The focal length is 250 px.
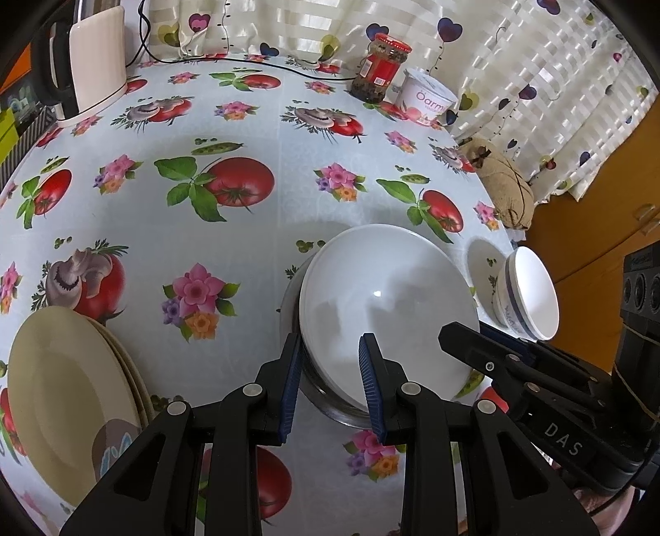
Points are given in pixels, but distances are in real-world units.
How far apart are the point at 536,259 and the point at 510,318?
0.323 ft

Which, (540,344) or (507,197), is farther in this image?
(507,197)

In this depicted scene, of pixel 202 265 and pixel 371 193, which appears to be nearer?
pixel 202 265

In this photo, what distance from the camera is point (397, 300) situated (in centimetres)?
17.1

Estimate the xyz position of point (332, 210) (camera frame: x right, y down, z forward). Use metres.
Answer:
(0.004, -0.062, 0.233)

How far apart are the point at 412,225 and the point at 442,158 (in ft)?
0.66

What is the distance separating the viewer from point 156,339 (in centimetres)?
14.3

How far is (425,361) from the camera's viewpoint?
15.0 centimetres

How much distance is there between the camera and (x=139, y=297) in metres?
0.15

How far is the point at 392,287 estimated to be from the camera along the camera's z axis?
169mm

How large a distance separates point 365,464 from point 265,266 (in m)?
0.17

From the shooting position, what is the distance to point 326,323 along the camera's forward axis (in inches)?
5.78

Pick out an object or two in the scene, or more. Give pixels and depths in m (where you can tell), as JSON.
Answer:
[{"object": "white bowl", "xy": [388, 313], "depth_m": 0.170}, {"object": "steel bowl", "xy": [330, 406]}, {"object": "flowered tablecloth", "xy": [231, 136], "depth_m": 0.236}]

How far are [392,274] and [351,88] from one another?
38.6cm

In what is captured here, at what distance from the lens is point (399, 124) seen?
367 millimetres

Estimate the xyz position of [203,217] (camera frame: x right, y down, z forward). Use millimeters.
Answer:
(-104, -49, 190)

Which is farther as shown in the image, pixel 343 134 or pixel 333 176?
pixel 343 134

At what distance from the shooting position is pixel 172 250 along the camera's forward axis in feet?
0.56
